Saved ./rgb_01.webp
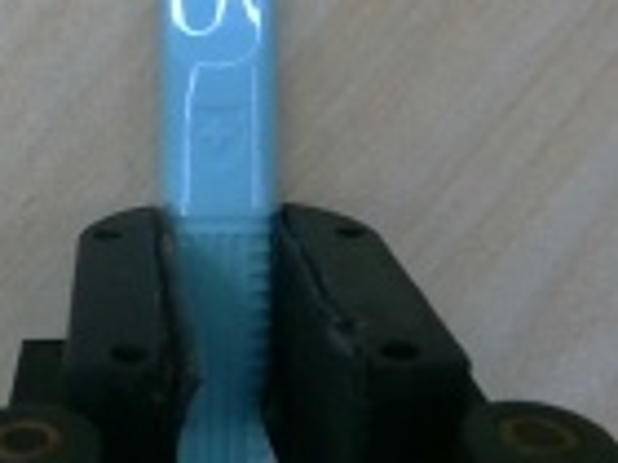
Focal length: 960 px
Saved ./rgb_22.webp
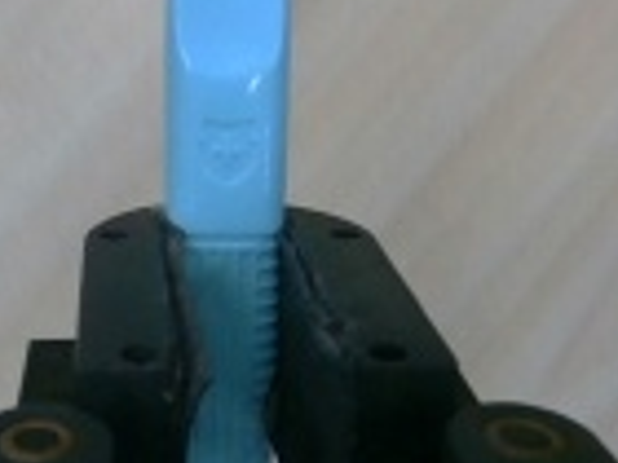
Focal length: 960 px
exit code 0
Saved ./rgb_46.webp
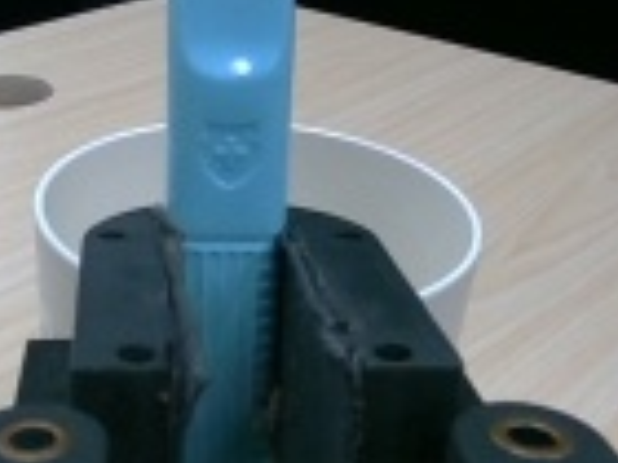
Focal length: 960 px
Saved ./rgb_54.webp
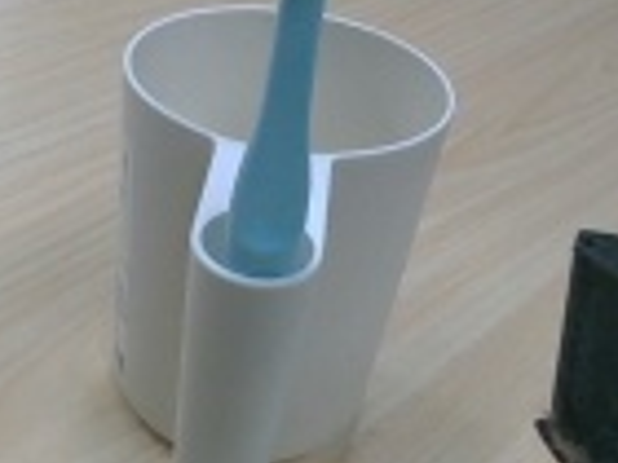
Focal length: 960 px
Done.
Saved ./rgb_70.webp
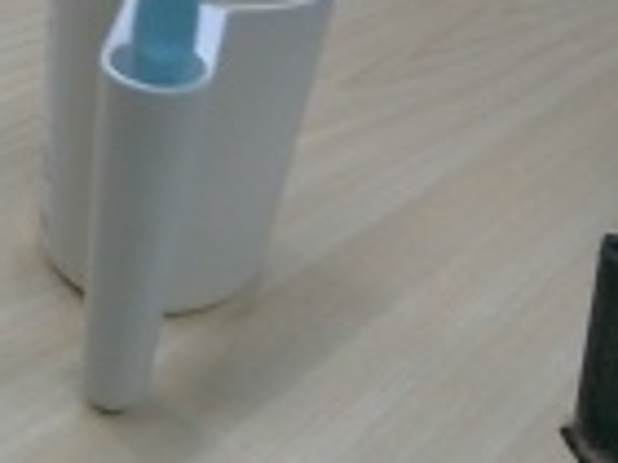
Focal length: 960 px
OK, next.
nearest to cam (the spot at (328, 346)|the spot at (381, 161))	The spot at (328, 346)
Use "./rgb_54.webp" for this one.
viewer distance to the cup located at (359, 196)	199 mm
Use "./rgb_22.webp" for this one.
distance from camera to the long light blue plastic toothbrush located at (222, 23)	92 mm
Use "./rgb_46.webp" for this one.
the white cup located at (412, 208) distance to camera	183 mm
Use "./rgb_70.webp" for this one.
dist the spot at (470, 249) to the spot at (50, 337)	147 mm
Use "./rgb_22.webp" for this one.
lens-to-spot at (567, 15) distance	190 mm
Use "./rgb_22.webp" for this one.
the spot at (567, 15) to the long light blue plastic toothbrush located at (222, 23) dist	114 mm
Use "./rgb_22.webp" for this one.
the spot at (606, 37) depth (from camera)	190 mm
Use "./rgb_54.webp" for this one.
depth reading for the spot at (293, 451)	247 mm
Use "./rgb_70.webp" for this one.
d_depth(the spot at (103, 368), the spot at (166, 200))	32 mm
